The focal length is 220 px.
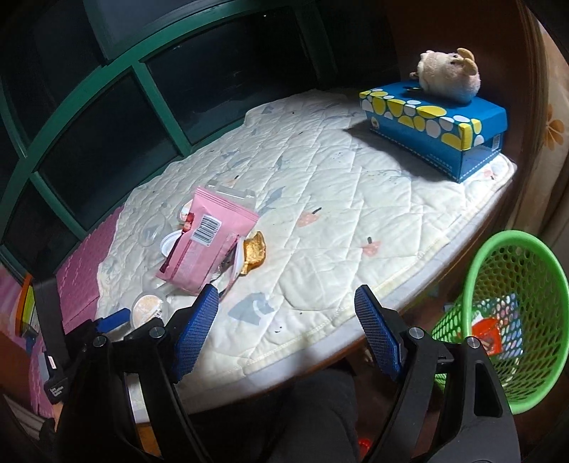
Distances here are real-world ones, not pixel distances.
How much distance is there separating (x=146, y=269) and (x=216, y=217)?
0.224 meters

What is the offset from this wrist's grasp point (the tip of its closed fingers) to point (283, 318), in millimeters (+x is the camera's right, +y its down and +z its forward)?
(-4, 49, 71)

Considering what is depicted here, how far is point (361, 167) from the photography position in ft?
1.031

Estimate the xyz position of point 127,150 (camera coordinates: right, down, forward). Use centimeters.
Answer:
(-57.4, -28.5, 60.0)

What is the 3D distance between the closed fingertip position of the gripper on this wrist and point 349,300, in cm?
8.7

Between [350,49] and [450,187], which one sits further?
[350,49]

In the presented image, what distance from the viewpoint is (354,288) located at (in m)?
0.196

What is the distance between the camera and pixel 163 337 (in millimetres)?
65

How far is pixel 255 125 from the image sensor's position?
24.67 inches

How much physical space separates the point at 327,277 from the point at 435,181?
0.646 feet

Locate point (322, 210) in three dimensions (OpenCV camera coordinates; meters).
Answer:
(0.047, -0.025, 0.281)

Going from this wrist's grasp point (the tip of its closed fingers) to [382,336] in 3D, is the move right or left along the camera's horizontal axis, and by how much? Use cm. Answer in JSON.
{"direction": "right", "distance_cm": 3.8}

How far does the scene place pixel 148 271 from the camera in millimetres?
327

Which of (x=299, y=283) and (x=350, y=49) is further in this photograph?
(x=350, y=49)

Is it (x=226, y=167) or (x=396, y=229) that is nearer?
(x=396, y=229)

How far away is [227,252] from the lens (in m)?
0.238

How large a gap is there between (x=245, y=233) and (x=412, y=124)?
269 mm

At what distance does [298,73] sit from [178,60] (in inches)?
17.62

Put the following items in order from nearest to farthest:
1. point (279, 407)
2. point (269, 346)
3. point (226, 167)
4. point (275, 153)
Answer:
point (269, 346), point (279, 407), point (275, 153), point (226, 167)

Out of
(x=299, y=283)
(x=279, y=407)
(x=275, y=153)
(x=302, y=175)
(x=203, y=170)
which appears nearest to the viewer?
(x=299, y=283)

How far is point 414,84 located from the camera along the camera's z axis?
0.291 meters

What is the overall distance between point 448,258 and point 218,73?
80.3 cm

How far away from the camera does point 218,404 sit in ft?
0.528

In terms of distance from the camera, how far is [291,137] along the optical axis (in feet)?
1.555

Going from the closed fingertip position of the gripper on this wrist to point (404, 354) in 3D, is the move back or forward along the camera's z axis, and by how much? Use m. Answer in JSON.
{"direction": "back", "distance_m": 0.067}

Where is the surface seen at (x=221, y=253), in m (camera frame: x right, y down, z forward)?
(-0.072, 0.026, 0.235)

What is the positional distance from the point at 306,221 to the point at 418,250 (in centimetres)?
14.2
